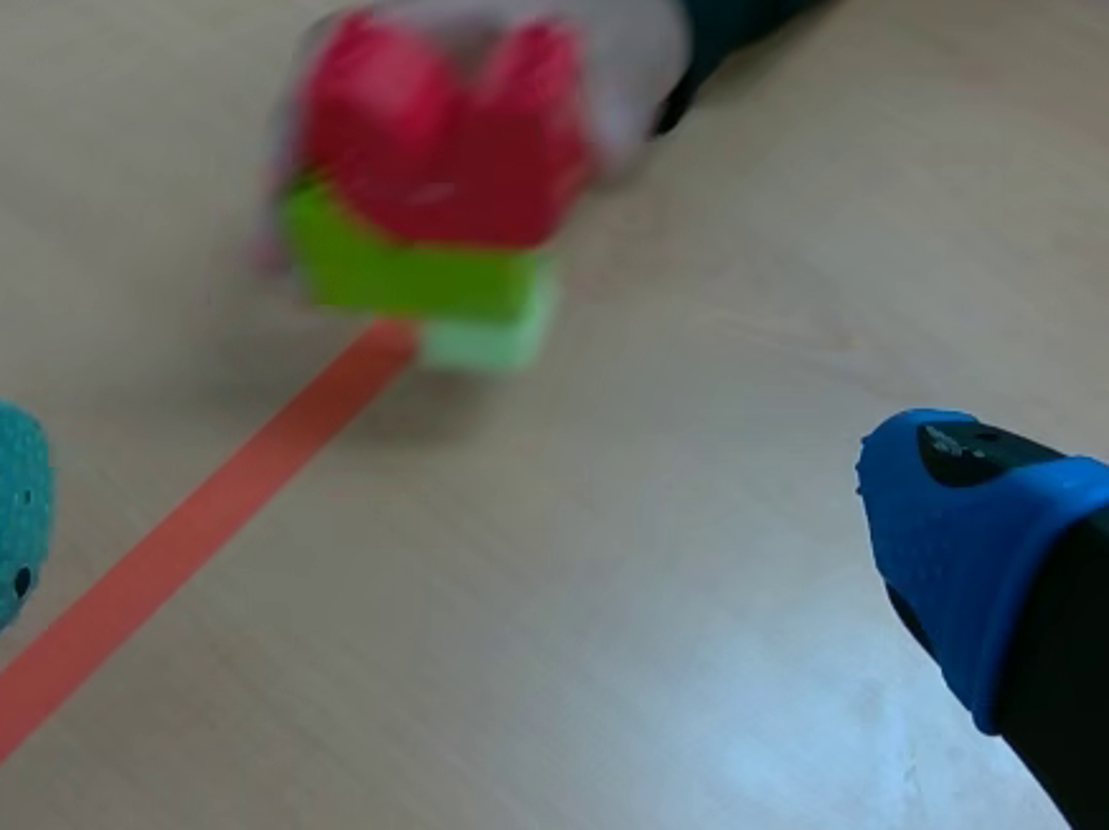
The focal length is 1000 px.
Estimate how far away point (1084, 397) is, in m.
0.366
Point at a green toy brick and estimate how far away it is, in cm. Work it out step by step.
Location: (351, 262)
Edges: (284, 230), (528, 310)
Apparent size = √((528 - 284)² + (310 - 230)²) = 257 px
True size ≈ 7.4 cm
Depth = focal length · true size / apparent size = 1000 · 7.4 / 257 = 28.8 cm
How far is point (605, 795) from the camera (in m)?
0.276
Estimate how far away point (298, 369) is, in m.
0.338
